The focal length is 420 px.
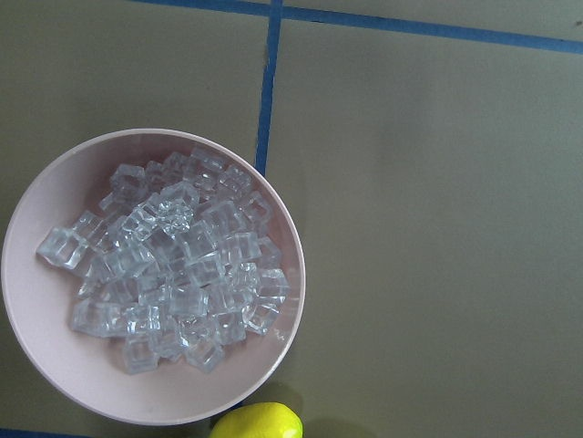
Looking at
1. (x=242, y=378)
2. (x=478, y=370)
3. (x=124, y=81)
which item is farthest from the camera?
(x=478, y=370)

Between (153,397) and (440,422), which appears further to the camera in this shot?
(440,422)

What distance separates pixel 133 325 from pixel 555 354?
373mm

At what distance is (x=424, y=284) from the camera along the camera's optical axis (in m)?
0.381

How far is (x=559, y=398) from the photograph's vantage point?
39.4 cm

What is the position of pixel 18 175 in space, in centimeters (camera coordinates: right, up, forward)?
(-23.9, 3.7, 36.6)

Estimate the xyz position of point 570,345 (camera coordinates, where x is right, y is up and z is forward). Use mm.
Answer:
(258, -118, 389)

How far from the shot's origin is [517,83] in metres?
0.366

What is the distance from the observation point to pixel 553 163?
372 mm

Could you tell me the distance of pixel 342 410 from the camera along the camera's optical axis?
0.391m

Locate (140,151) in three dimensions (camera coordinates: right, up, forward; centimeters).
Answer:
(-11.0, 4.8, 30.4)

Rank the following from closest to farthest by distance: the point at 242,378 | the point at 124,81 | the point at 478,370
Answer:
the point at 242,378
the point at 124,81
the point at 478,370

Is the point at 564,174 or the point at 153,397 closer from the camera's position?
the point at 153,397

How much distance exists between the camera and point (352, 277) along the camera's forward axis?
0.379 metres

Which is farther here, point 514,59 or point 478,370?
point 478,370

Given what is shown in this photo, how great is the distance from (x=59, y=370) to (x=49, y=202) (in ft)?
0.386

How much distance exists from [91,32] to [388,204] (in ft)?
0.964

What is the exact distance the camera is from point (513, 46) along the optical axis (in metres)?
0.362

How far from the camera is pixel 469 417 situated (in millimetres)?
394

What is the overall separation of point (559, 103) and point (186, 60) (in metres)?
0.327

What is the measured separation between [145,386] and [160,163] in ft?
0.561

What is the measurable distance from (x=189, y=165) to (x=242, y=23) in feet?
0.459

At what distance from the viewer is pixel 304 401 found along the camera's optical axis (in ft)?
1.276
